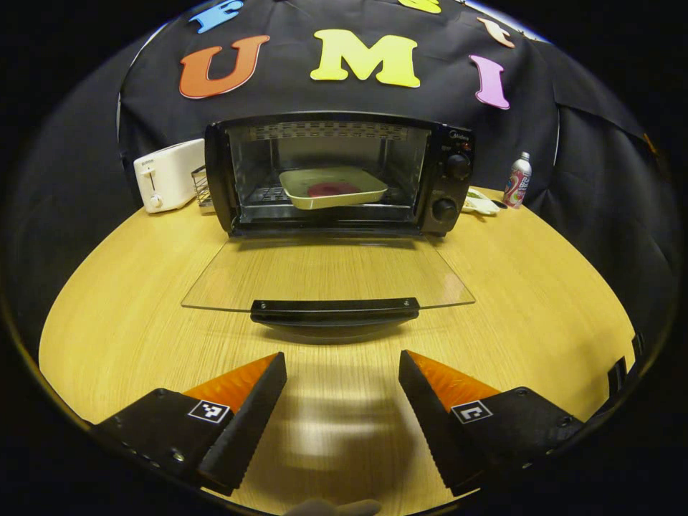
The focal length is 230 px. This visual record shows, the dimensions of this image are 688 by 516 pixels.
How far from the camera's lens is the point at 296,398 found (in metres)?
0.136

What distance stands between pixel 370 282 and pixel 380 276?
0.61 inches

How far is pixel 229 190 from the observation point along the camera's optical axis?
25.1cm

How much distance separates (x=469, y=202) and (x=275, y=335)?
44.6 cm

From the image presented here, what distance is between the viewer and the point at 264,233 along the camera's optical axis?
0.900 feet

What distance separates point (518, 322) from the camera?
189mm

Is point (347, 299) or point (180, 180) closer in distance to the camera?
point (347, 299)

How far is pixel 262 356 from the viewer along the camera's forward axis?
0.164m

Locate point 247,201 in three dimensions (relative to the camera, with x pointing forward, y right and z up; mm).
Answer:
(297, -137, 93)

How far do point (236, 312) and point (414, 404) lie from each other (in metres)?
0.180

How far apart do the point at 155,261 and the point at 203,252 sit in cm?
8.7

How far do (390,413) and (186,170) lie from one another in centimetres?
58.1

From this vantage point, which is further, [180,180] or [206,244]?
[180,180]

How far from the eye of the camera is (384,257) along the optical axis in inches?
10.93

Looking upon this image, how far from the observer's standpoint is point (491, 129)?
1.841 feet

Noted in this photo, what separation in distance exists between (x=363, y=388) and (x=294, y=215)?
0.233m

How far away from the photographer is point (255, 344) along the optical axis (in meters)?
0.173

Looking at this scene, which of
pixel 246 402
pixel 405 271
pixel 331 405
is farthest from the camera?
pixel 405 271

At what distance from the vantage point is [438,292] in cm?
23.0

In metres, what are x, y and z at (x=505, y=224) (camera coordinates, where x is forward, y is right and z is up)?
(0.381, 0.331, 0.081)

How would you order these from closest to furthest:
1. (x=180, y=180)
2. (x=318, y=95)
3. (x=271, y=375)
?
1. (x=271, y=375)
2. (x=180, y=180)
3. (x=318, y=95)

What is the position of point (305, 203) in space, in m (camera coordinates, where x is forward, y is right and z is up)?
(0.260, -0.045, 0.073)

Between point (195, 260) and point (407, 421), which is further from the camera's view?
point (195, 260)
